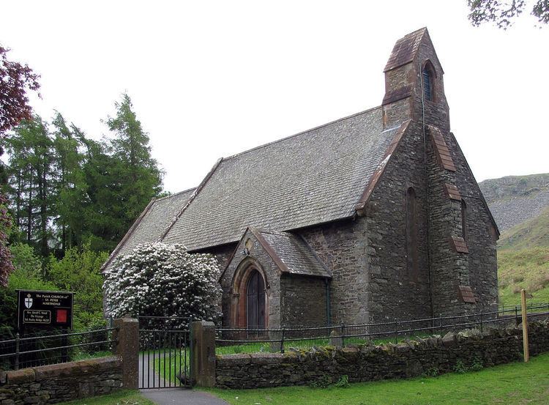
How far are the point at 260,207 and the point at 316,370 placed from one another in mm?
14322

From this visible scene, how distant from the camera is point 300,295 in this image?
79.6ft

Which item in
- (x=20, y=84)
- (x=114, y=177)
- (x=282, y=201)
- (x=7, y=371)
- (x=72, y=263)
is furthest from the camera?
(x=114, y=177)

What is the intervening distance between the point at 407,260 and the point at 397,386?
9.93 meters

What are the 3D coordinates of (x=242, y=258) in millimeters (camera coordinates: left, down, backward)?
(1298, 2298, -25766)

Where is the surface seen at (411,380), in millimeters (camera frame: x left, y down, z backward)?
(-3719, 4819, -17125)

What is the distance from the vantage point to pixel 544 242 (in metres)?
64.3

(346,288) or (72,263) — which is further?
(72,263)

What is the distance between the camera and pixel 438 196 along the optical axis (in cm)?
2675

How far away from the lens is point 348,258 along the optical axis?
973 inches

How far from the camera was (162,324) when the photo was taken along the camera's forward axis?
2661cm

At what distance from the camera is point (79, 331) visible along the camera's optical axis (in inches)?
766

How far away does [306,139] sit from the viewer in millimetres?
32812

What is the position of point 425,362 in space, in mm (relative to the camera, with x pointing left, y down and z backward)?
(-4249, 4485, -17766)

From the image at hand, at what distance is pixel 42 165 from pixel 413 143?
36837mm

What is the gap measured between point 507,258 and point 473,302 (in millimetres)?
28852

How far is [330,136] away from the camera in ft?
103

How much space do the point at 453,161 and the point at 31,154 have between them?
1471 inches

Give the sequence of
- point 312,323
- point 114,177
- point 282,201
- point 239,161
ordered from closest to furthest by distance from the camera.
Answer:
point 312,323
point 282,201
point 239,161
point 114,177

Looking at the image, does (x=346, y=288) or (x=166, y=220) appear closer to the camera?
(x=346, y=288)

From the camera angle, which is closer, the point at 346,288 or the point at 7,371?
the point at 7,371

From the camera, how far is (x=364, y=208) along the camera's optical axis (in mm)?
24172

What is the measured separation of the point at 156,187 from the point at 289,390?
42477 mm
